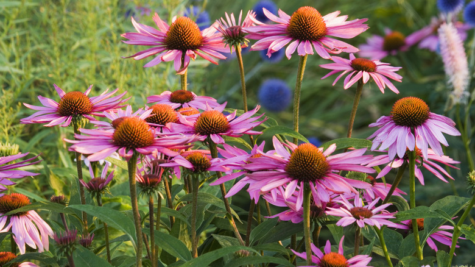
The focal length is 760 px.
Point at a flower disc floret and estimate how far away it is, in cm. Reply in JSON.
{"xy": [307, 163], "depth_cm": 59.8}
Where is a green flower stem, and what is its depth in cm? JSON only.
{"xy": [413, 202], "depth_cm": 67.3}
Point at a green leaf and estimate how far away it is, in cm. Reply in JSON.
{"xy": [110, 219], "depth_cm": 58.9}
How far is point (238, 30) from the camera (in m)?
0.760
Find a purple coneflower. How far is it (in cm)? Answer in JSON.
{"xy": [126, 141], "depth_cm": 58.7}
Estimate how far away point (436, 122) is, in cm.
67.6
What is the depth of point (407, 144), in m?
0.645
